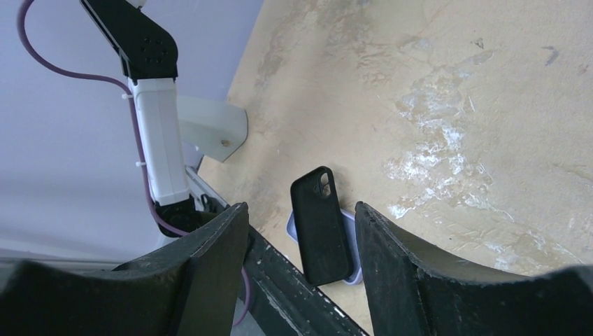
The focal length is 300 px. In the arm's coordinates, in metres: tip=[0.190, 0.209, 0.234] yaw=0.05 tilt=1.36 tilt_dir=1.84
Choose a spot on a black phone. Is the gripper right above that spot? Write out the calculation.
Black phone: pixel (326, 257)
Where the gripper would land: (465, 270)
Offset right in the picture ≈ -0.161 m
Offset up in the picture ≈ 0.033 m
Picture right, in the arm's axes = (cos(yaw), sin(yaw)) = (cos(0.05), sin(0.05)) = (0.999, 0.050)
Picture up, in the arm's axes = (-sin(yaw), cos(yaw)) = (-0.050, 0.999)
Move = offset right × picture right + offset up × picture up = -0.161 × (0.999, 0.050) + 0.033 × (-0.050, 0.999) = (-0.162, 0.025) m
Goal = tip + move = (0.190, 0.209) + (-0.162, 0.025) = (0.028, 0.234) m
Length of the move = √((-0.162)² + 0.025²) = 0.164 m
Lined up (within 0.02 m)? 0.164 ≥ 0.02, so no
